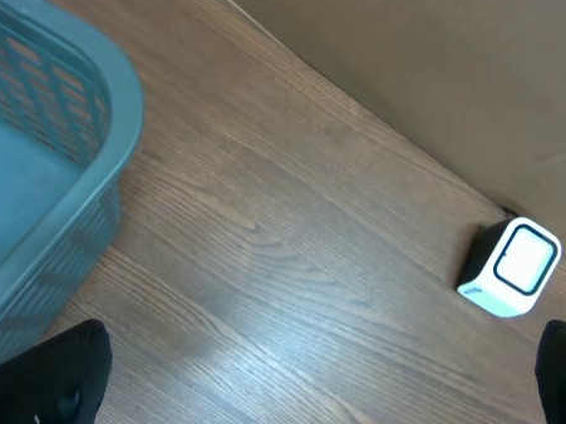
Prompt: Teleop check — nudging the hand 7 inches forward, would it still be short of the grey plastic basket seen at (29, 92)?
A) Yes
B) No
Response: A)

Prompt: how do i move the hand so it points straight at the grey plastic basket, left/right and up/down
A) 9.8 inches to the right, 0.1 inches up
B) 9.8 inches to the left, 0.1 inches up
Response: B)

